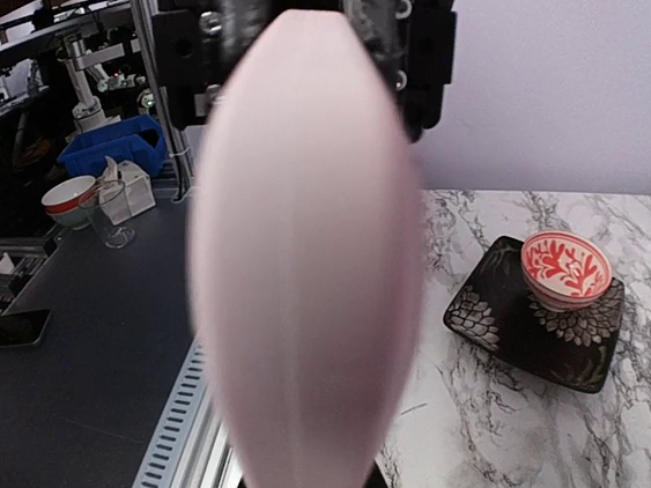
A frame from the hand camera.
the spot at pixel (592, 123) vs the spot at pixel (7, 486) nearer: the spot at pixel (7, 486)
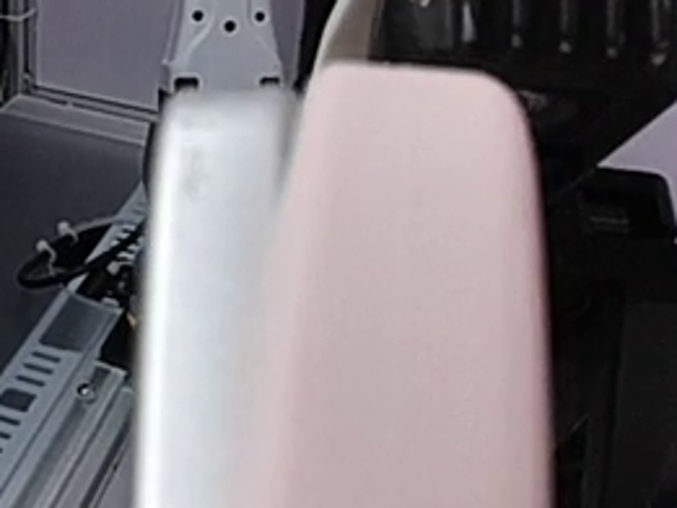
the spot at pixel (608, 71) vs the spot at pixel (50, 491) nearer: the spot at pixel (608, 71)
